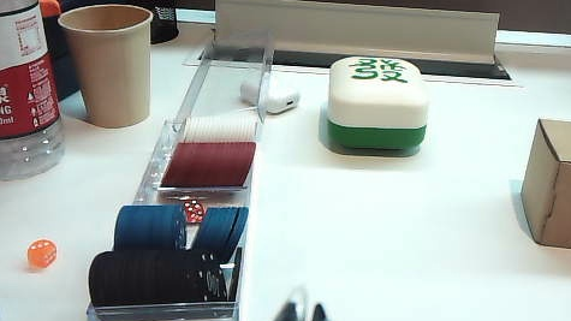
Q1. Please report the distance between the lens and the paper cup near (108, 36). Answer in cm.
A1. 44.2cm.

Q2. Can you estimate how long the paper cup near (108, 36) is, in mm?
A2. 109mm.

